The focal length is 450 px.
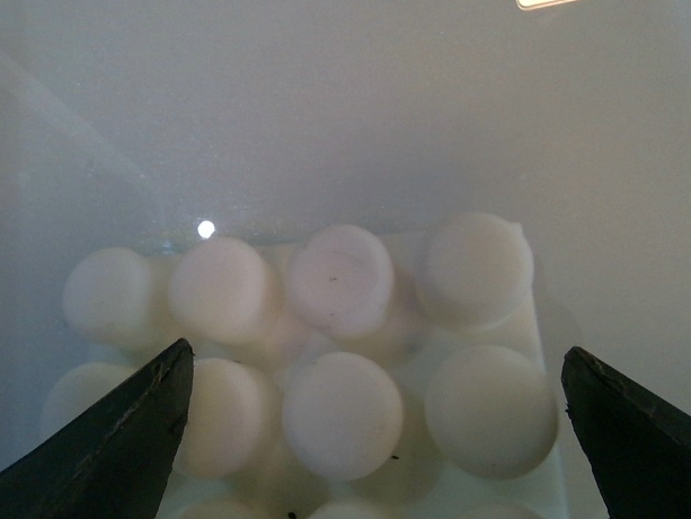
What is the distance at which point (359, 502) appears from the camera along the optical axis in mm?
91

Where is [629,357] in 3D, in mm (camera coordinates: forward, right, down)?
(116, 73, 25)

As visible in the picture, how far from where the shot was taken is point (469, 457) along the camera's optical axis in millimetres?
84

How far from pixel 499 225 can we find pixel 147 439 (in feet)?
0.27

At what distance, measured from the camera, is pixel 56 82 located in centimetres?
18.6

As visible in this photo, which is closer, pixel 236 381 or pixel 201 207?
pixel 236 381

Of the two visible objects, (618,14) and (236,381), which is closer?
(236,381)

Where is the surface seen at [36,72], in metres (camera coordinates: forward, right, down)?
(0.190, -0.133, -0.080)

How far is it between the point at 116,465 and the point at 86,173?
13.1 centimetres

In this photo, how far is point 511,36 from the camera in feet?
0.51

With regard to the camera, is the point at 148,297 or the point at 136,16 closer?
the point at 148,297

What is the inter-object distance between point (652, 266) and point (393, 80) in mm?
99

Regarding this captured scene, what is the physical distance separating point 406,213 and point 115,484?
0.334ft

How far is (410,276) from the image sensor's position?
10.8 cm

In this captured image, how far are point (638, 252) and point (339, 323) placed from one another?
3.47 inches

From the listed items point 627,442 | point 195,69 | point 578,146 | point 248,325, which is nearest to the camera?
point 627,442

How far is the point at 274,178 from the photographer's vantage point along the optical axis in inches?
6.00

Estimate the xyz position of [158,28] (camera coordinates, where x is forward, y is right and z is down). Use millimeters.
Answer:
(186, -78, -97)

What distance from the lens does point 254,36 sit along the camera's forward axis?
175 mm

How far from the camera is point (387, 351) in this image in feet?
0.35

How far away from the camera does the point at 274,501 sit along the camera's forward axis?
0.333 ft

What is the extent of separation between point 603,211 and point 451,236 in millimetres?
61

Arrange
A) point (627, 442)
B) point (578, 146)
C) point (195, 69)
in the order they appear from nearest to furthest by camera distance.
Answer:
point (627, 442)
point (578, 146)
point (195, 69)
